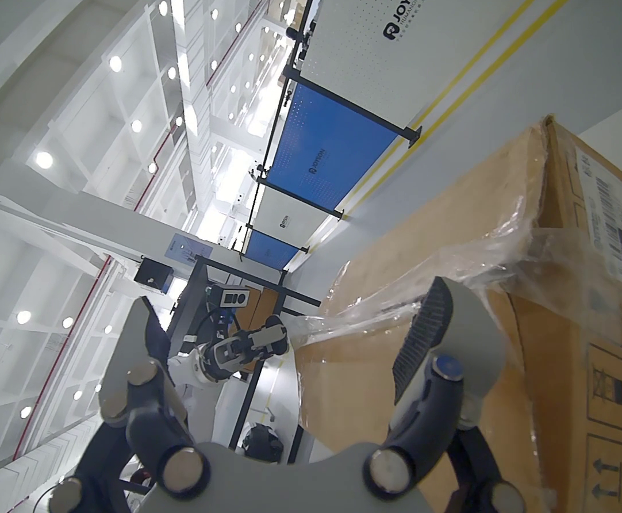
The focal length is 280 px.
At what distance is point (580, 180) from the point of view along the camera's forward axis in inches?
5.53

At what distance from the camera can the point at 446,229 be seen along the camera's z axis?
20.1 centimetres

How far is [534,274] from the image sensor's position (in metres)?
0.121

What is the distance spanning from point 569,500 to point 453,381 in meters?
0.077

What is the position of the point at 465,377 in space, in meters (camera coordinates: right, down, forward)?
(0.042, 0.034, 0.076)

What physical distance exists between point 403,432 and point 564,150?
0.553ft

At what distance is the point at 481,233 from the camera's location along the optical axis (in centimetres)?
16.1

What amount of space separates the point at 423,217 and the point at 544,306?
0.463ft

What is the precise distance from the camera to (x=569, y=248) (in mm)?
118

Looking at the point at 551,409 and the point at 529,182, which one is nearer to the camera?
the point at 551,409

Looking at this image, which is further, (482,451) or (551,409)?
(551,409)

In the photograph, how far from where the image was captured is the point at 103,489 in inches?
2.27

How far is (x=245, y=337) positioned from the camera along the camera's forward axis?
39.1 cm

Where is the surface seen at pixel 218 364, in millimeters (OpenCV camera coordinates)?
(-143, 166, 401)

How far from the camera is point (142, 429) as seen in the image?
0.060m

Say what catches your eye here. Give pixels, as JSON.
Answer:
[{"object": "taped cardboard", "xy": [457, 240]}]

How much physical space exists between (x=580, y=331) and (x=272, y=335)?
13.44 inches
